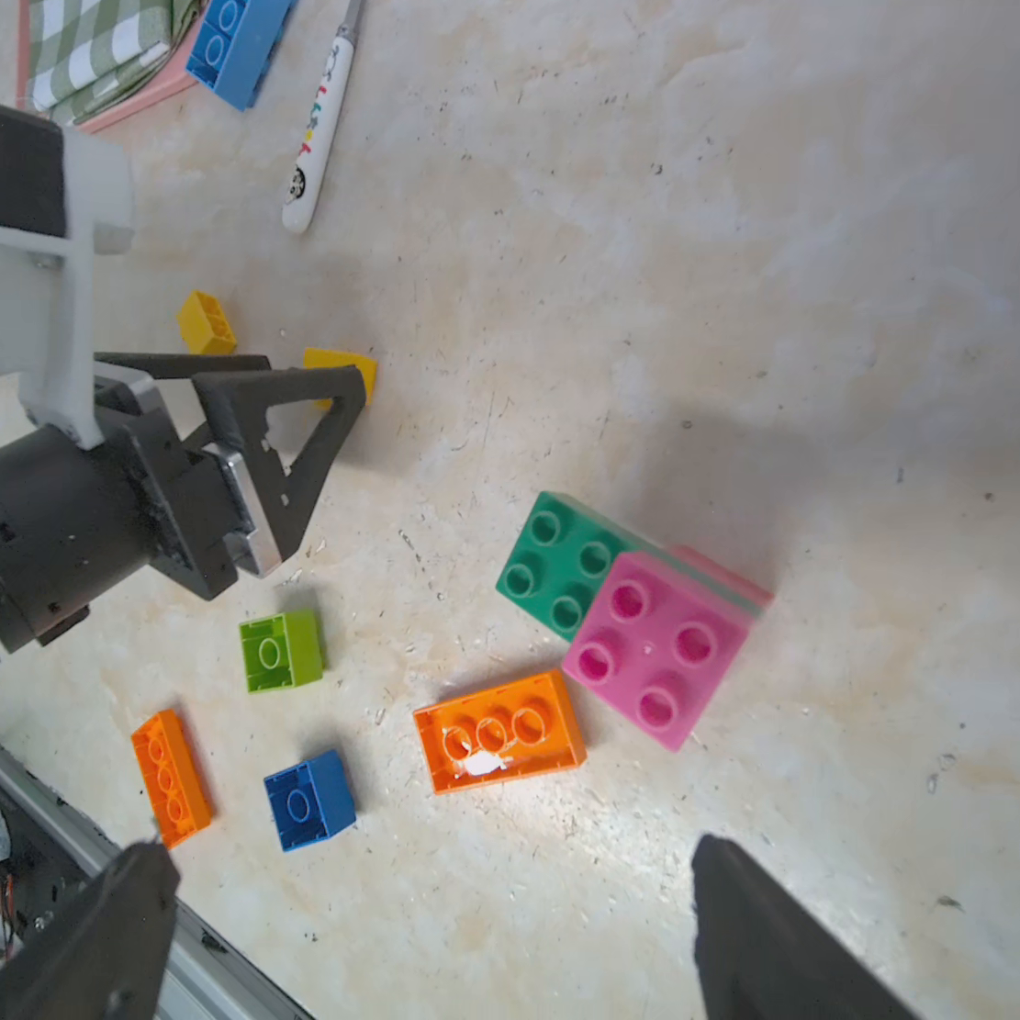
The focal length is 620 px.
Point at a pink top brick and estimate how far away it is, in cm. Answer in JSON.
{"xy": [657, 643], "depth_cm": 15.8}
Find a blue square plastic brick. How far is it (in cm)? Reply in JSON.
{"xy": [308, 792], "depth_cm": 27.9}
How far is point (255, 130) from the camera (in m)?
0.261
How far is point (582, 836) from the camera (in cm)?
25.1
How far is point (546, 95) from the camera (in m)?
0.218
